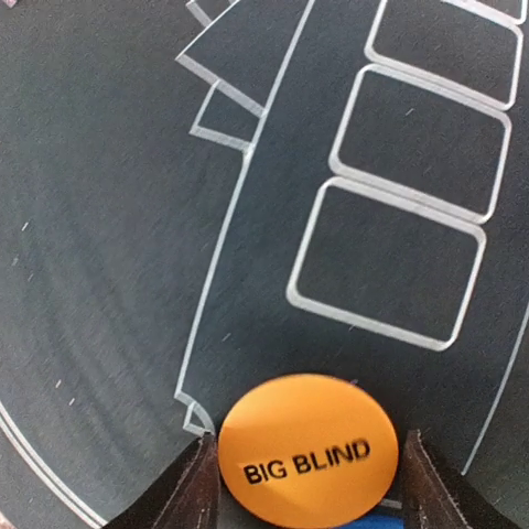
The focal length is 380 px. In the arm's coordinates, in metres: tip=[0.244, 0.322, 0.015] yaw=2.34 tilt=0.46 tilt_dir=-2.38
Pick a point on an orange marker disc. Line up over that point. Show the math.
Orange marker disc: at (309, 445)
Going straight down, the gripper lands at: (311, 456)
Error right in the image ~ 0.000 m
Error up in the image ~ 0.007 m
Image right, in the arm's axes = (cos(yaw), sin(yaw)) = (cos(2.34), sin(2.34)) = (-0.696, 0.718)
Image up, in the arm's axes = (-sin(yaw), cos(yaw)) = (-0.718, -0.696)
Move = error right * image right + error up * image up = 0.000 * (-0.696, 0.718) + 0.007 * (-0.718, -0.696) = (-0.005, -0.005) m
New position = tip + move = (0.244, 0.322) + (-0.005, -0.005) = (0.239, 0.317) m
Distance to move = sqrt((-0.005)**2 + (-0.005)**2) = 0.007 m
Lined up already (within 0.02 m)? 0.007 < 0.02, so yes
